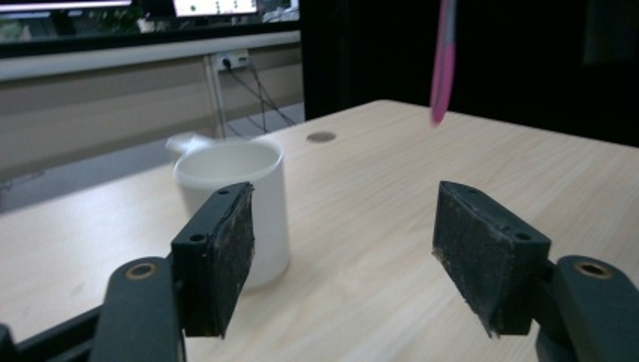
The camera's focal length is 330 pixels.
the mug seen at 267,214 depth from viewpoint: 22.1 cm
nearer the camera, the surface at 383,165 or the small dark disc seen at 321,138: the surface at 383,165
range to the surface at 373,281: 24.7 cm
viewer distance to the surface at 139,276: 6.4 cm
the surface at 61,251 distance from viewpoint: 30.1 cm
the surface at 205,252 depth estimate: 6.8 cm
